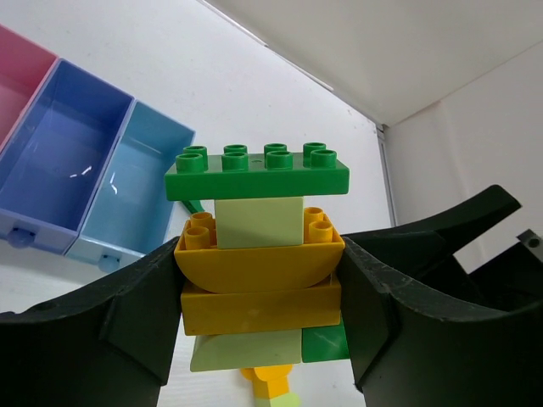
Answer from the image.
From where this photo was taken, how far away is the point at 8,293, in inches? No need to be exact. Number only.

11

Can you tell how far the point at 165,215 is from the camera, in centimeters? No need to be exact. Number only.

35

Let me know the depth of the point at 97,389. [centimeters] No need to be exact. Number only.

7

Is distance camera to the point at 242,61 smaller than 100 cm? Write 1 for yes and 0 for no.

1

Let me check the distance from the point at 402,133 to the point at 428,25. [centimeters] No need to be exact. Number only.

30

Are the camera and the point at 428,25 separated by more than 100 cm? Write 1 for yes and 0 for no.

0

